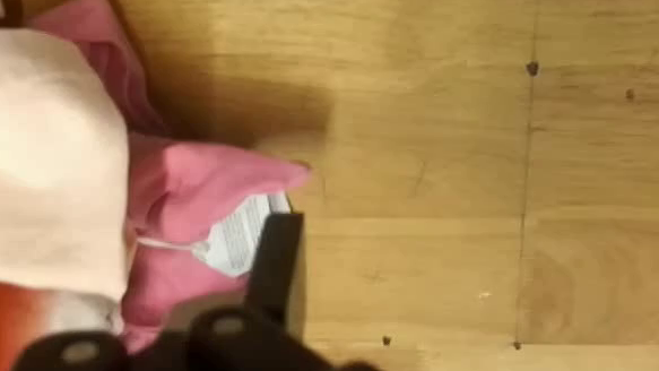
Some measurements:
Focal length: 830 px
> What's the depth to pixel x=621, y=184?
I'd say 36.0 centimeters.
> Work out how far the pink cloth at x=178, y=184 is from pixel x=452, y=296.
Best guess: 15.4 centimeters.
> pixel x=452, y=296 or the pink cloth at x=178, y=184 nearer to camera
That's the pink cloth at x=178, y=184.
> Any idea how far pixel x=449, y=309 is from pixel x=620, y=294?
Somewhere around 8.2 centimeters.
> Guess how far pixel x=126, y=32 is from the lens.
34.2 centimeters or so.
